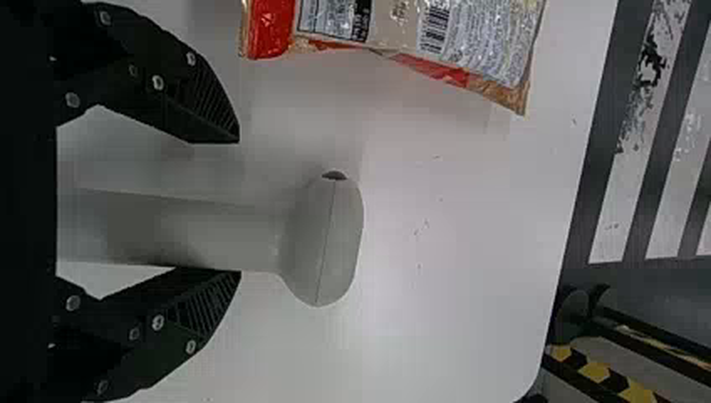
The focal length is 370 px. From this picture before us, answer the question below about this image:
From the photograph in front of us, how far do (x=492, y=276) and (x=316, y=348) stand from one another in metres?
0.184

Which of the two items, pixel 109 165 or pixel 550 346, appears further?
pixel 550 346

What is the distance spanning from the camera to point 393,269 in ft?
0.932

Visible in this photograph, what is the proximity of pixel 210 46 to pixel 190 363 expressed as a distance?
18.4 centimetres

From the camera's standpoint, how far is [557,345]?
1.975 meters

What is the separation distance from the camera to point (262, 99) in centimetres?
21.0

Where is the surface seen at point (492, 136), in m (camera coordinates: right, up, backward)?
(0.112, 0.054, -0.312)

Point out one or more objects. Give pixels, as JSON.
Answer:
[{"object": "scanner", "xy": [326, 244]}]

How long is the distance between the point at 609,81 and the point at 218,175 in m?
2.100

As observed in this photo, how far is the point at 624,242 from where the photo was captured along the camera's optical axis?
2.205 meters

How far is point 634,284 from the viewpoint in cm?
241.6

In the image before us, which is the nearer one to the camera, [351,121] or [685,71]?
[351,121]

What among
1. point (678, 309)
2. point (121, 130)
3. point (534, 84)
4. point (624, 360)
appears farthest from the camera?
point (678, 309)

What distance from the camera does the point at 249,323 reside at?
233mm

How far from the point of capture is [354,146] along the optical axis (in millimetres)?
246

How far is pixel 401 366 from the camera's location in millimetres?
311

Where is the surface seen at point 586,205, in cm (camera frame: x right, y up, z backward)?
(116.6, -3.0, -187.7)

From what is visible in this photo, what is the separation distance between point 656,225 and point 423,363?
2.823 metres
